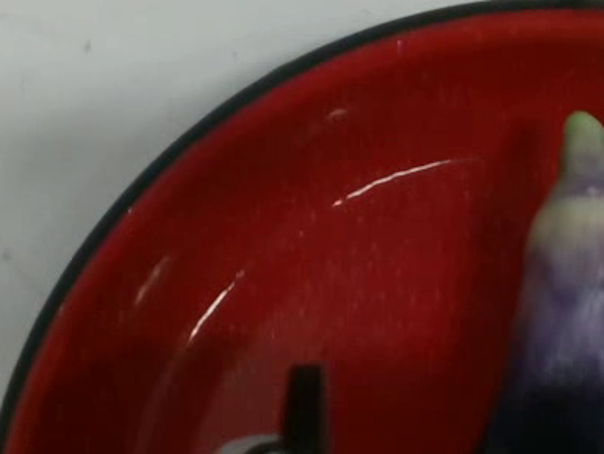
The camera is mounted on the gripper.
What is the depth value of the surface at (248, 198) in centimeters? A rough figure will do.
21 cm.

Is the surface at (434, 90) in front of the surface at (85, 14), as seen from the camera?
Yes.

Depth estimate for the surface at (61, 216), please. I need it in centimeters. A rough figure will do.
24 cm.

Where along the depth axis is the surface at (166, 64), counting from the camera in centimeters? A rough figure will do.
24 cm.

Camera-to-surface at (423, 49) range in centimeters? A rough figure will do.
20 cm.

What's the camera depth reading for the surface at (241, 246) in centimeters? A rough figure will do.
22 cm.

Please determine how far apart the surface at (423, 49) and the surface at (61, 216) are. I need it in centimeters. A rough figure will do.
10 cm.

